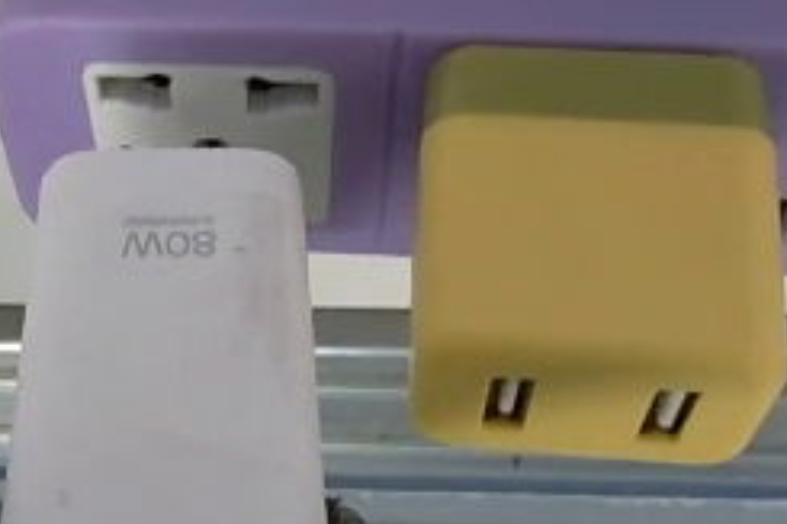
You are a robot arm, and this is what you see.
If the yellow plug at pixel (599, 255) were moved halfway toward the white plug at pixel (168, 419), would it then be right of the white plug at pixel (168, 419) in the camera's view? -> yes
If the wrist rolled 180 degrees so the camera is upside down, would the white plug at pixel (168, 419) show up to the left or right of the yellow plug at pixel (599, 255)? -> right
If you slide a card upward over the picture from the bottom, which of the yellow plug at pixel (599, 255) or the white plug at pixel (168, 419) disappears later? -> the yellow plug
